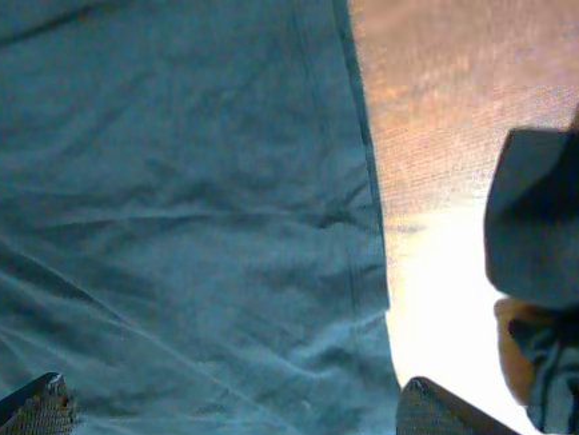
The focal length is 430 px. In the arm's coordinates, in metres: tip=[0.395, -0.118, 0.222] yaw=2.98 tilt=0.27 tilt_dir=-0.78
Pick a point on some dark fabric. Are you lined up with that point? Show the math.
Dark fabric: pixel (576, 202)
Where the gripper would land: (306, 202)
Gap right in the picture ≈ 0.160 m
Gap up in the picture ≈ 0.013 m
Picture right, in the arm's axes = (cos(yaw), sin(yaw)) = (cos(2.98), sin(2.98)) = (-0.987, 0.161)
Picture up, in the arm's axes = (-sin(yaw), cos(yaw)) = (-0.161, -0.987)
Move = gap right · picture right + gap up · picture up = 0.160 · (-0.987, 0.161) + 0.013 · (-0.161, -0.987) = (-0.160, 0.013) m
Target = tip + move = (0.395, -0.118) + (-0.160, 0.013) = (0.235, -0.105) m
Distance to move = √((-0.160)² + 0.013²) = 0.161 m
Lined up (within 0.02 m)? 0.161 ≥ 0.02, so no
